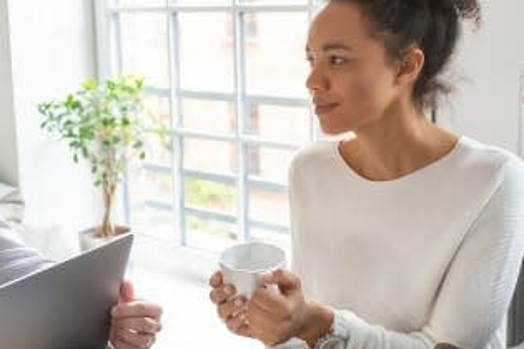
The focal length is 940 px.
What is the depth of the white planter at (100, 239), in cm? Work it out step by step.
Edges: (79, 244), (129, 228)
True span ≈ 18.3 cm
Span in pixels = √((129 - 79)² + (244 - 228)²) = 52 px
Distance = focal length · true span / span in pixels = 940 · 18.3 / 52 = 330.8 cm
